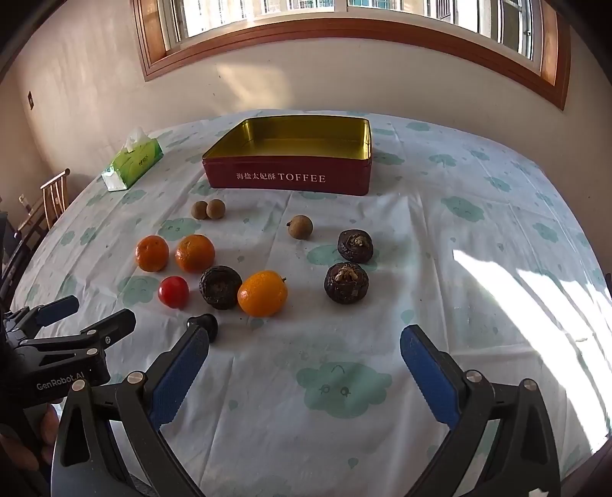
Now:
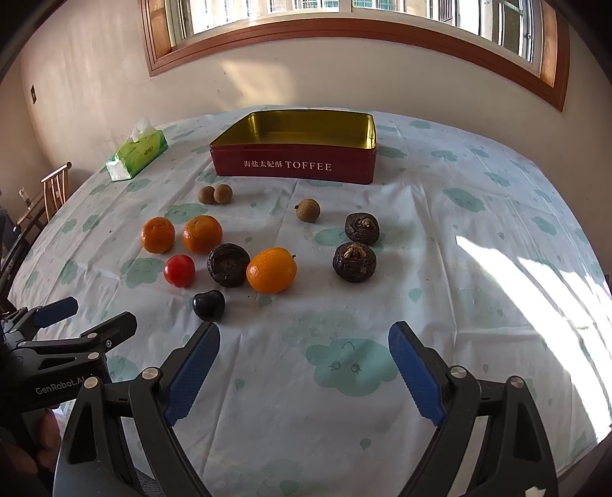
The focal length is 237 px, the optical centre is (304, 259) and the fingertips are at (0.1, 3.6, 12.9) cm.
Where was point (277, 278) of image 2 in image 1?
[267, 302]
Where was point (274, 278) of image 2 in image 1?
[265, 302]
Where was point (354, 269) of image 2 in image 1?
[345, 292]
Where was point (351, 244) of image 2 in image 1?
[343, 266]
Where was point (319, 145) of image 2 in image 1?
[313, 157]
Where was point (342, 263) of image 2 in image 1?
[333, 286]
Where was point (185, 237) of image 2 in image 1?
[177, 258]
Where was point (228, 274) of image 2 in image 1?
[220, 297]
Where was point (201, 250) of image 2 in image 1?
[193, 270]
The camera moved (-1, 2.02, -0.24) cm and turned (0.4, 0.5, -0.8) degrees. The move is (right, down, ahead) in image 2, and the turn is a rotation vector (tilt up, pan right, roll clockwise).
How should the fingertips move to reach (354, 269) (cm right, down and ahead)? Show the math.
Match in image 1: (345, 292)
Lens distortion: small
Without the rotation = (345, 292) rotated by (-0.4, -0.5, 0.8) degrees = (342, 294)
Shift in y = 294 - 269 = 25 px
Pixels from centre = 294 - 259 = 35 px
Depth = (focal length · move down - pixels from centre · move ahead) / shift = (237 · 2.02 - 35 · (-0.24)) / 25 = (478.74 - (-8.4)) / 25 = 487.14 / 25 = 19.5 cm
Right of the camera = (x - centre x) · depth / focal length = (354 - 304) · 19.5 / 237 = 4.1 cm
Down from the camera = (y - centre y) · depth / focal length = (269 - 259) · 19.5 / 237 = 0.8 cm
From the fingertips = (right, down, depth) - fingertips = (4.1, 0.8, 19.5) - (0.1, 3.6, 12.9) = (4.0, -2.8, 6.6) cm
Would closing now pinch that exact spot? no
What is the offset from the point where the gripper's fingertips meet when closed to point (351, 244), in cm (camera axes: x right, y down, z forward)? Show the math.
Match in image 1: (343, 266)
Lens distortion: small
Without the rotation = (343, 266) rotated by (-0.4, -0.5, 0.8) degrees = (341, 268)
Shift in y = 268 - 244 = 24 px
Pixels from centre = 268 - 259 = 9 px
Depth = (focal length · move down - pixels from centre · move ahead) / shift = (237 · 2.02 - 9 · (-0.24)) / 24 = (478.74 - (-2.16)) / 24 = 480.9 / 24 = 20.0 cm
Right of the camera = (x - centre x) · depth / focal length = (351 - 304) · 20.0 / 237 = 4.0 cm
Down from the camera = (y - centre y) · depth / focal length = (244 - 259) · 20.0 / 237 = -1.3 cm
From the fingertips = (right, down, depth) - fingertips = (4.0, -1.3, 20.0) - (0.1, 3.6, 12.9) = (3.9, -4.9, 7.1) cm
Would closing now pinch that exact spot? no
